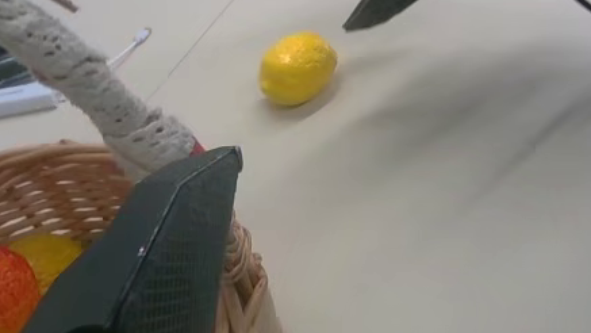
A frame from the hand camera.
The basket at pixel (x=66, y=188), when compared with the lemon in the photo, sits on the left.
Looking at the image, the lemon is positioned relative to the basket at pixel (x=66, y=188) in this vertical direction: up.
